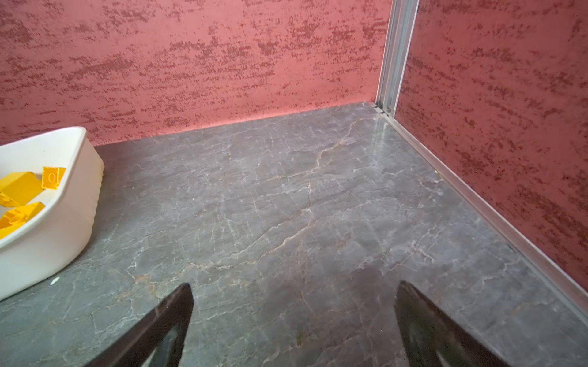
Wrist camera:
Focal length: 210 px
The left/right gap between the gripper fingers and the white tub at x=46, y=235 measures 22.8 centimetres to the left.
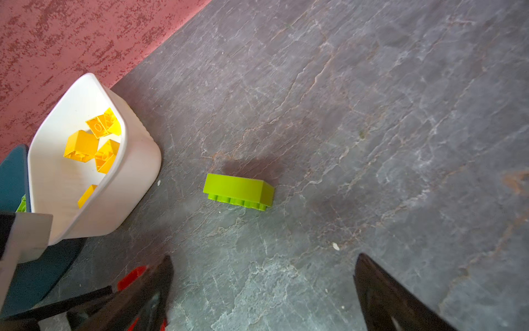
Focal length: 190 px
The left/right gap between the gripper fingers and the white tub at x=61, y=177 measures 31.8 centimetres to the left.
